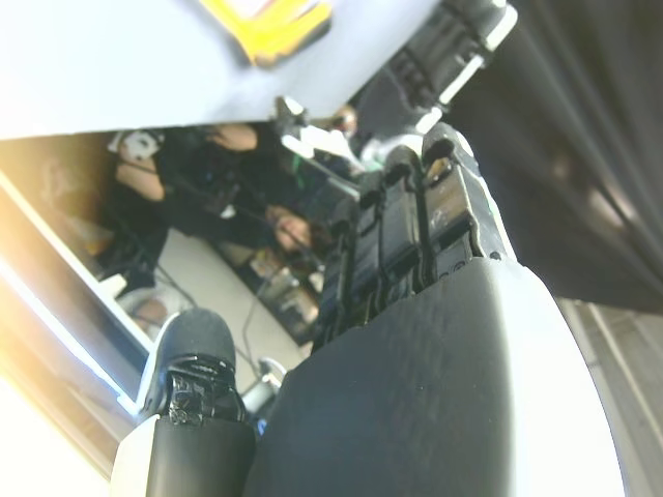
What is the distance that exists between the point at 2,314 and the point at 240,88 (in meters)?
0.335

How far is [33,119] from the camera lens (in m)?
0.213

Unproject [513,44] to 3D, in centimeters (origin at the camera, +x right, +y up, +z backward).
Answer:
(27.8, 38.7, -59.2)

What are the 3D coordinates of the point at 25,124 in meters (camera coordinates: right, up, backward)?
(-0.211, 0.089, -0.212)

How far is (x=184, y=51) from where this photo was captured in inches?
9.90

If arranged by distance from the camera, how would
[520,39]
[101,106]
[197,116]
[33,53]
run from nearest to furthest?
[33,53]
[101,106]
[197,116]
[520,39]

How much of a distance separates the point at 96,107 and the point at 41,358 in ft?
0.903

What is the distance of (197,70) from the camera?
279 mm

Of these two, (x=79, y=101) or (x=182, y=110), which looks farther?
(x=182, y=110)

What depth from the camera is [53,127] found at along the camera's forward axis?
0.230 m

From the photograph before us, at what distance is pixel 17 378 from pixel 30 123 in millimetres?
263

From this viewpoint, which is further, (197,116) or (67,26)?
(197,116)

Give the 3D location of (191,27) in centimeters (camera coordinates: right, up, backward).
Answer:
(-11.4, 16.6, -23.5)

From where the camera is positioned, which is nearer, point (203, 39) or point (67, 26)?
point (67, 26)

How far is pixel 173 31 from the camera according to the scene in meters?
0.229

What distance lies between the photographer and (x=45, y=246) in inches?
15.66

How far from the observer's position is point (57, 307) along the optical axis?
0.381 meters

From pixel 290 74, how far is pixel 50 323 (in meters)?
0.382

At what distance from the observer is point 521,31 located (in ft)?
1.882

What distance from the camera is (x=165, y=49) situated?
23.7cm

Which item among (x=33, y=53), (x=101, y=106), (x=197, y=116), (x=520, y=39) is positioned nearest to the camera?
(x=33, y=53)

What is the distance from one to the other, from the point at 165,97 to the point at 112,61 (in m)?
0.065

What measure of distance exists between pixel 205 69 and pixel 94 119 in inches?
3.71
